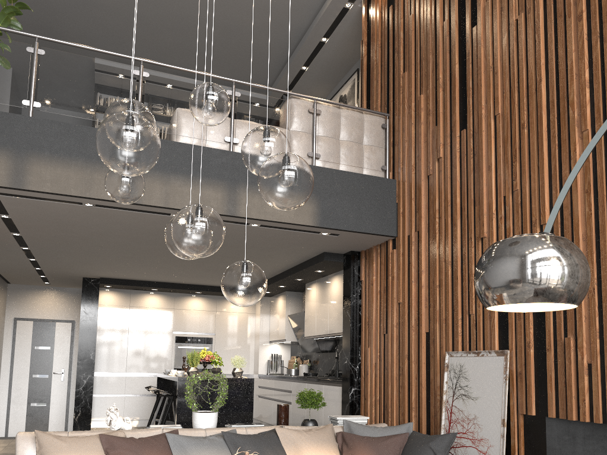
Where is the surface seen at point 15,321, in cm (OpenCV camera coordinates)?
(-504, 164, 895)

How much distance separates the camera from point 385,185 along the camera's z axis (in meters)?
5.46

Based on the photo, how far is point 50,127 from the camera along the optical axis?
438cm

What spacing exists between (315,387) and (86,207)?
3.60 meters

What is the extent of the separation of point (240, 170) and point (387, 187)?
5.10 feet

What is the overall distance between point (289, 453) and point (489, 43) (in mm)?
3596

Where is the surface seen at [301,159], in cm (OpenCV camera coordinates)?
(-1, -27, 221)

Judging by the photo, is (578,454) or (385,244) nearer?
(578,454)

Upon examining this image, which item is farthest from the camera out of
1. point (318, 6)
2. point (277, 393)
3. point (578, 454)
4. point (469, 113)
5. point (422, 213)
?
point (277, 393)

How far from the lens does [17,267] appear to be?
24.8ft

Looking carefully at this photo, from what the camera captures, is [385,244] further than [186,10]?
No

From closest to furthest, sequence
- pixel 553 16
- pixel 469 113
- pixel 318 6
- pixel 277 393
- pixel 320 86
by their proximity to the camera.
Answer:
pixel 553 16, pixel 469 113, pixel 318 6, pixel 277 393, pixel 320 86

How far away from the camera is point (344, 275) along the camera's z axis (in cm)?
611

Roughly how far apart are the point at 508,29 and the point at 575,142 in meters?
1.28

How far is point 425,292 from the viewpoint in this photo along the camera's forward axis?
15.7 feet

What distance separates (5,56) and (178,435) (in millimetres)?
3341

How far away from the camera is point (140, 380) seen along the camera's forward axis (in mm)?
8472

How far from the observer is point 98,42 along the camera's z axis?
813cm

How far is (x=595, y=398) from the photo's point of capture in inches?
117

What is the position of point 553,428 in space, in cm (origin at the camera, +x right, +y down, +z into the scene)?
(166, 132, 328)

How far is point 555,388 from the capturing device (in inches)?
129

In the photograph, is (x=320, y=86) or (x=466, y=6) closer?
(x=466, y=6)

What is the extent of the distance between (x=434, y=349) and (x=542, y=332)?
1222 millimetres
